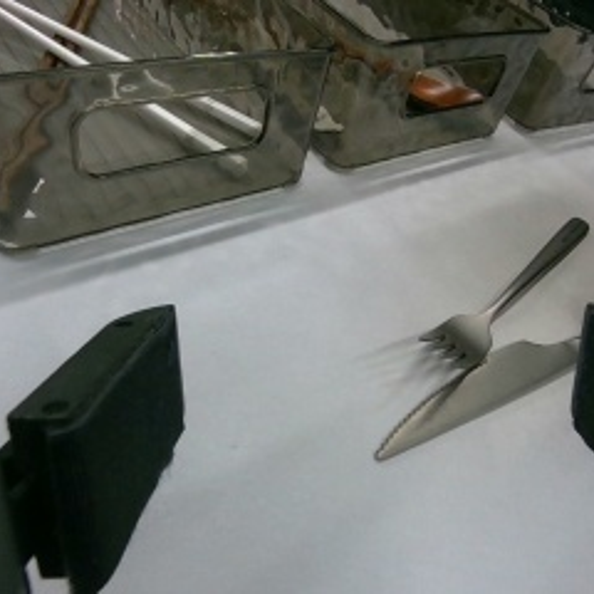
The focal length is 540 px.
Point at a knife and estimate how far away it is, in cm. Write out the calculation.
Position in the image: (473, 394)
Opposite edges: (464, 374), (483, 412)
Size in the image = √((483 − 464)² + (412 − 374)²) = 42 px
Physical size ≈ 1.8 cm
Depth = focal length × physical size / size in the image = 540 × 1.8 / 42 = 23.1 cm
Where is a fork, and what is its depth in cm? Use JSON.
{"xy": [506, 295], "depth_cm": 27.3}
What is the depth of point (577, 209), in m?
0.348
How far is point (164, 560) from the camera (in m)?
0.157
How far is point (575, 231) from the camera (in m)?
0.325
